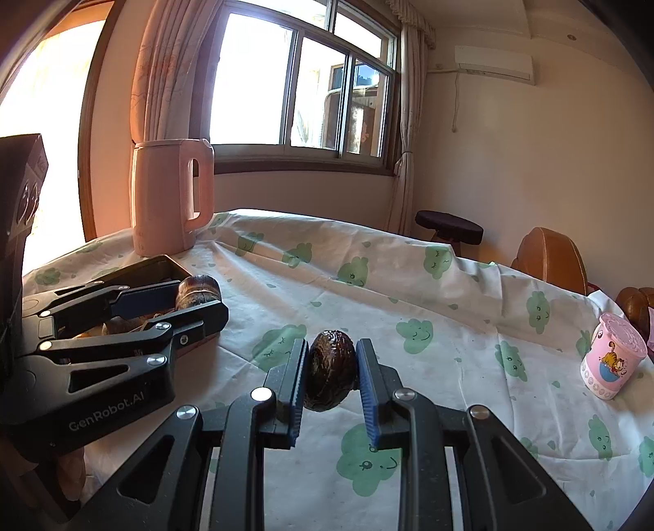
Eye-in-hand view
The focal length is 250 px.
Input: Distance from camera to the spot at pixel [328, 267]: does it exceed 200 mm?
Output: Yes.
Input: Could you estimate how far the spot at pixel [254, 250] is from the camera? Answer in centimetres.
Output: Around 39.7 cm.
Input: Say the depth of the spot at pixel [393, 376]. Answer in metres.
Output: Around 0.092 m.
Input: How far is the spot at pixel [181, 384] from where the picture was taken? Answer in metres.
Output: Around 0.172 m.
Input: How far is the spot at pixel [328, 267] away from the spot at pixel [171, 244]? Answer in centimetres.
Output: Around 29.5 cm.
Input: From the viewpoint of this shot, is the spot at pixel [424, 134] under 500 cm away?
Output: Yes.
